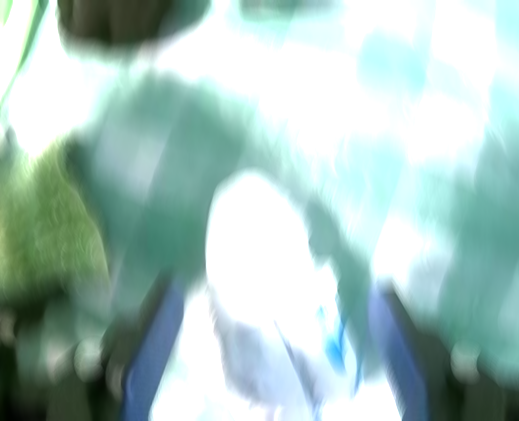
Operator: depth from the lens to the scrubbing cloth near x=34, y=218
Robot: Somewhere near 15.9 centimeters.
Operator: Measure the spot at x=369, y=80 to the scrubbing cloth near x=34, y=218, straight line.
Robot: Around 17.1 centimeters, point to point.
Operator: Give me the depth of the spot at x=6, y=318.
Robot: Maybe 12.6 centimeters.
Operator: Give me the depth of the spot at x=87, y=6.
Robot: About 13.8 centimeters.
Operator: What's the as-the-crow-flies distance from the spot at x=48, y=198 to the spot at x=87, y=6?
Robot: Best guess: 9.0 centimeters.
